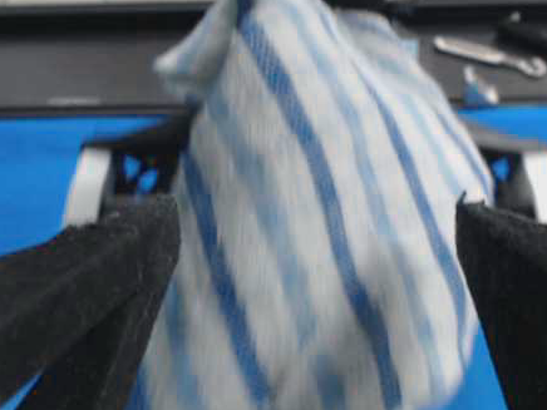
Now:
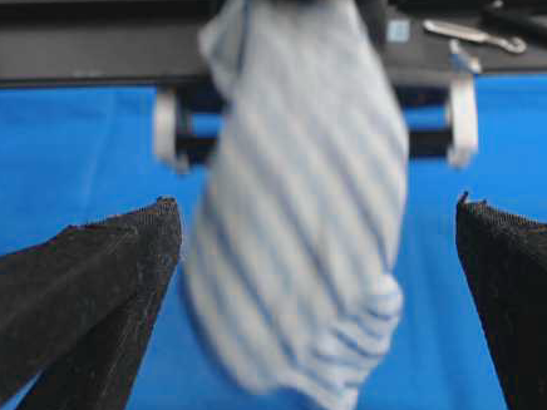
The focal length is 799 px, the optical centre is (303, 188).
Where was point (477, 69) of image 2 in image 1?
[494, 100]
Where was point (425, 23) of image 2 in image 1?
[436, 40]
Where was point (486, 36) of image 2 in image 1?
[502, 57]
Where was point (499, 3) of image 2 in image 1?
[517, 16]
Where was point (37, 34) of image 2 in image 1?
[10, 51]
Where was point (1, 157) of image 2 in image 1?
out of view
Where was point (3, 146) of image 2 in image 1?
out of view
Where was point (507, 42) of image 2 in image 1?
[526, 63]
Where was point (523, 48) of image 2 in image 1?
[544, 71]
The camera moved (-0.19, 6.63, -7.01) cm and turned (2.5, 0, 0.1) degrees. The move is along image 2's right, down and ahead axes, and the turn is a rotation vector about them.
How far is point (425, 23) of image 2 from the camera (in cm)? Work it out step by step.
Match in image 1: (436, 40)
Lens distortion: small
With the camera's turn undone = (436, 40) rotated by (-2.5, 0, -0.1) degrees = (435, 76)
Shift in y = 76 - 23 = 53 px
Pixels from centre = 76 - 188 = -112 px
Depth = (focal length · move down - pixels from centre · move ahead) / shift = (799 · 6.63 - (-112) · (-7.01)) / 53 = (5297.37 - 785.12) / 53 = 4512.25 / 53 = 85.1 cm
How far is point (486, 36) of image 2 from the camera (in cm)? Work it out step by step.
Match in image 1: (502, 57)
Lens distortion: small
With the camera's turn undone = (502, 57) rotated by (-2.5, 0, -0.1) degrees = (501, 92)
Shift in y = 92 - 36 = 56 px
Pixels from centre = 92 - 188 = -96 px
Depth = (focal length · move down - pixels from centre · move ahead) / shift = (799 · 6.63 - (-96) · (-7.01)) / 56 = (5297.37 - 672.96) / 56 = 4624.41 / 56 = 82.6 cm
